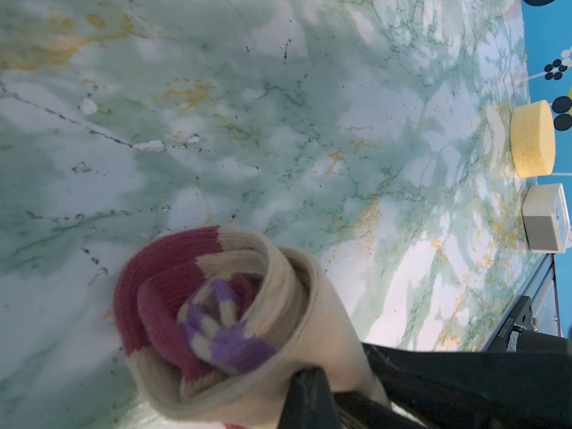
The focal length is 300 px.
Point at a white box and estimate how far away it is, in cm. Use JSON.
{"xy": [546, 211], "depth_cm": 44.5}
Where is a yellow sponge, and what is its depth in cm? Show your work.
Position in the image: (531, 137)
Edges: (528, 105), (537, 175)
Span in pixels = √((537 − 528)² + (175 − 105)²) = 71 px
Physical span ≈ 9.6 cm
Depth = focal length × physical span ÷ span in pixels = 300 × 9.6 ÷ 71 = 40.6 cm
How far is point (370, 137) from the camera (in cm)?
21.1
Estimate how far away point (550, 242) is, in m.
0.46
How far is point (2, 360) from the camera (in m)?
0.09
